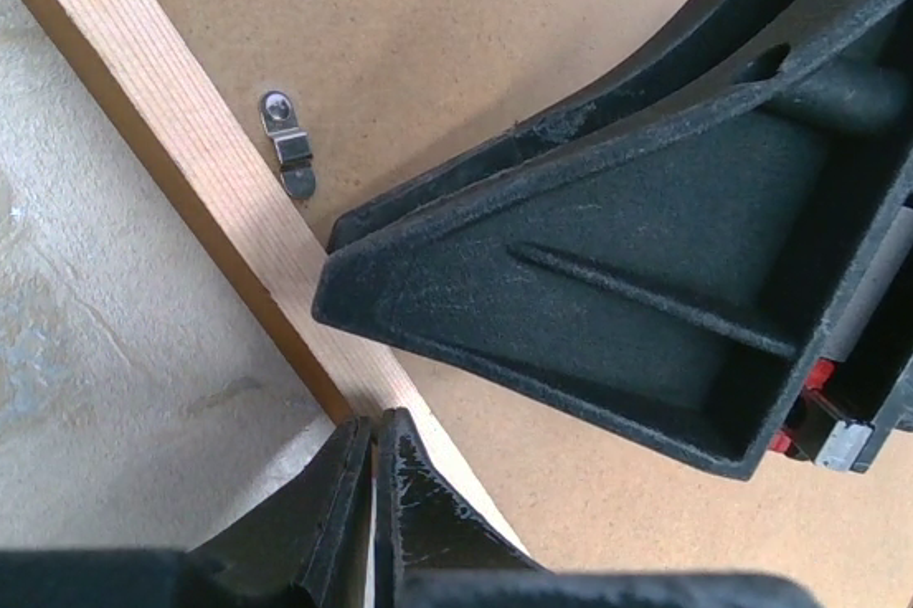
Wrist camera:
Q: Give the along-axis distance from the fingertip plane to the small metal clip seen at x=274, y=108. [cm]
A: Looks like 4.8 centimeters.
Q: Is the small metal clip seen at x=274, y=108 on the gripper's right or left side?
A: Left for the small metal clip seen at x=274, y=108.
